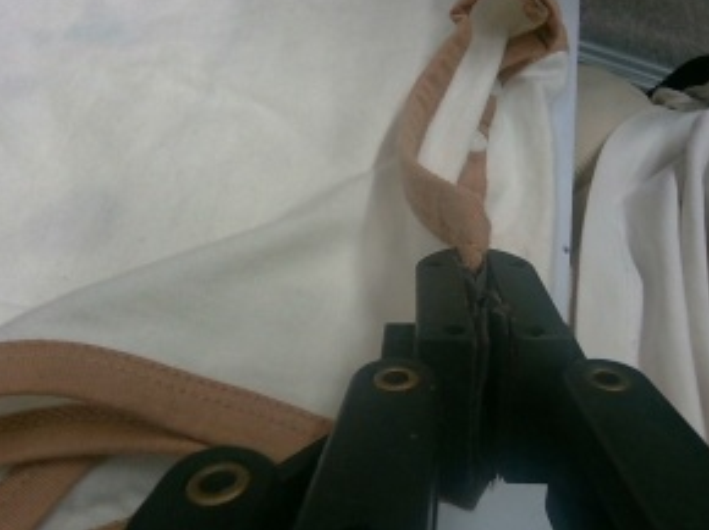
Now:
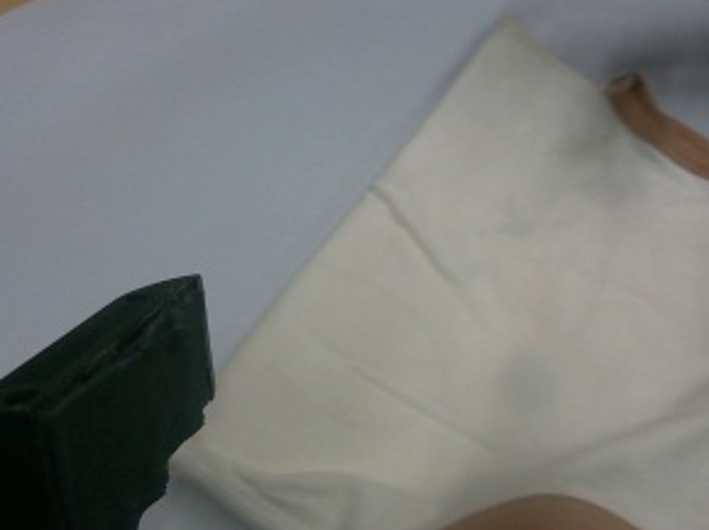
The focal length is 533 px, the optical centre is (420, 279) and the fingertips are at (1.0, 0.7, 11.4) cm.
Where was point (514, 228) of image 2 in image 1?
[95, 31]
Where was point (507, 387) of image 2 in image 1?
[43, 229]
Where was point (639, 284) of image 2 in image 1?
[261, 84]
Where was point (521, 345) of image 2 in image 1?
[78, 174]
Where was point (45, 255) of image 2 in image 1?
out of view
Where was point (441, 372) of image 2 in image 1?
out of view
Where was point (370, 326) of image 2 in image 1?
out of view
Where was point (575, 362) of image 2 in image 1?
[154, 186]
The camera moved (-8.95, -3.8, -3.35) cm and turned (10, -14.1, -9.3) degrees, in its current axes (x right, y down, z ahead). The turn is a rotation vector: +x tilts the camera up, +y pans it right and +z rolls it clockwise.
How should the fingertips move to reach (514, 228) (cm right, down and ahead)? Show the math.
Same point in image 1: (95, 31)
Lens distortion: small
Without the rotation = (95, 31) rotated by (-10, 14.1, 9.3) degrees = (297, 123)
Parallax in x = 297 - 514 = -217 px
Pixels from centre = 297 - 420 = -123 px
Depth = (focal length · move right - pixels from centre · move ahead) / parallax = (533 · (-8.95) - (-123) · (-3.35)) / (-217) = (-4770.35 - 412.05) / (-217) = -5182.4 / (-217) = 23.9 cm
Right of the camera = (x - centre x) · depth / focal length = (514 - 420) · 23.9 / 533 = 4.2 cm
Down from the camera = (y - centre y) · depth / focal length = (228 - 279) · 23.9 / 533 = -2.3 cm
From the fingertips = (right, down, depth) - fingertips = (4.2, -2.3, 23.9) - (1.0, 0.7, 11.4) = (3.2, -3.0, 12.5) cm
Is that point where the fingertips would close? no
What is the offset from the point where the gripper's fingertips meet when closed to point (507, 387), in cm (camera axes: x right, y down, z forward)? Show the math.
Same point in image 1: (43, 229)
Lens distortion: small
Without the rotation = (43, 229) rotated by (-10, 14.1, 9.3) degrees = (219, 280)
Parallax in x = 219 - 507 = -288 px
Pixels from centre = 219 - 420 = -201 px
Depth = (focal length · move right - pixels from centre · move ahead) / parallax = (533 · (-8.95) - (-201) · (-3.35)) / (-288) = (-4770.35 - 673.35) / (-288) = -5443.7 / (-288) = 18.9 cm
Right of the camera = (x - centre x) · depth / focal length = (507 - 420) · 18.9 / 533 = 3.1 cm
Down from the camera = (y - centre y) · depth / focal length = (387 - 279) · 18.9 / 533 = 3.8 cm
From the fingertips = (right, down, depth) - fingertips = (3.1, 3.8, 18.9) - (1.0, 0.7, 11.4) = (2.1, 3.1, 7.5) cm
Is that point where the fingertips would close? no
